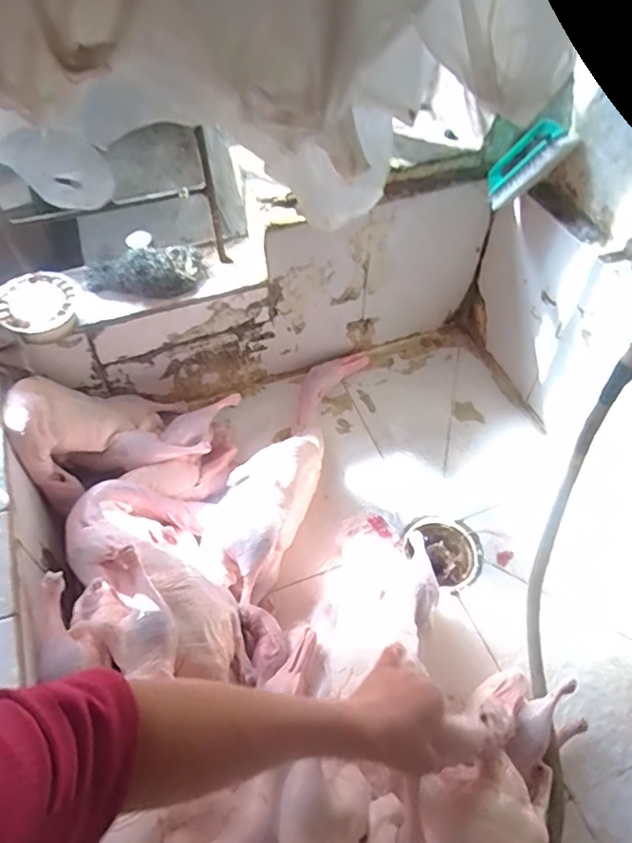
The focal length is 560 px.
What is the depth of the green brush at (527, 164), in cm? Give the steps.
Opposite edges: (491, 209), (572, 129)
Physical size across the view ≈ 14.4 cm
Size in pixels = √((572 − 491)² + (209 − 129)²) = 114 px
Distance = focal length × physical size / size in pixels = 560 × 14.4 / 114 = 70.7 cm
